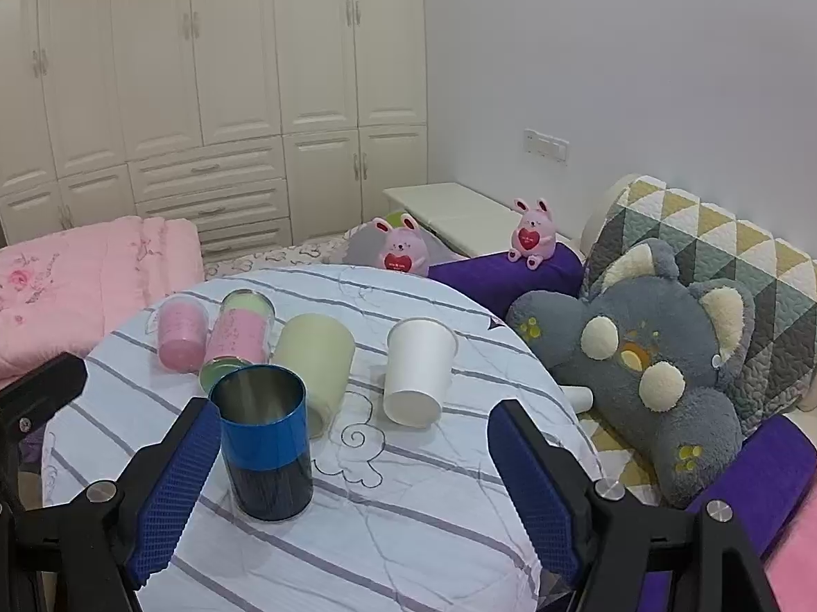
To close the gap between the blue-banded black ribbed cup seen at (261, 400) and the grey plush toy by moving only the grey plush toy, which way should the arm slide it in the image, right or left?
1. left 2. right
1.
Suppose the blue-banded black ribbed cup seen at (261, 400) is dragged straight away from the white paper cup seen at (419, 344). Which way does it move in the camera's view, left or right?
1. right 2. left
2.
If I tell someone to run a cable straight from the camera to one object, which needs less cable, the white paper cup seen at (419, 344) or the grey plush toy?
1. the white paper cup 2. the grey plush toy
1.
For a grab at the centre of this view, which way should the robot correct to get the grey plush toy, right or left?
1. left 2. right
2.
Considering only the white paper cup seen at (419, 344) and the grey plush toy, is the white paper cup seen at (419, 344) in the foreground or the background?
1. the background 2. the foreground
2.
